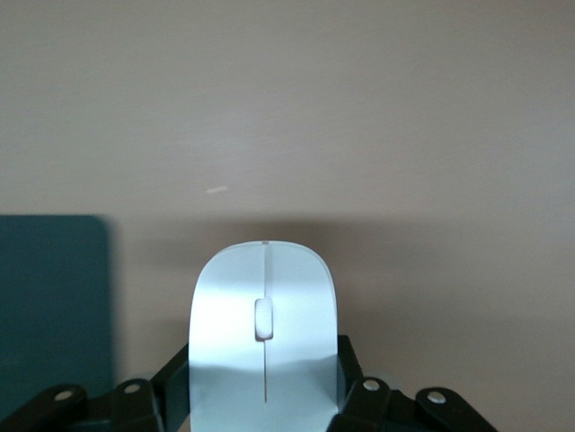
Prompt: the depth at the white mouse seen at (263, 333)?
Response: 13.4 centimeters

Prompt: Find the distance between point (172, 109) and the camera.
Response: 20.2 centimeters

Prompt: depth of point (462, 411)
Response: 9.8 centimeters

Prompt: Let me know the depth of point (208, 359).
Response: 13.2 centimeters

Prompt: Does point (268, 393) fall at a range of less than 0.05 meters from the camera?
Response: No

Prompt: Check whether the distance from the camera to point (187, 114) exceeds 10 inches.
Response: No

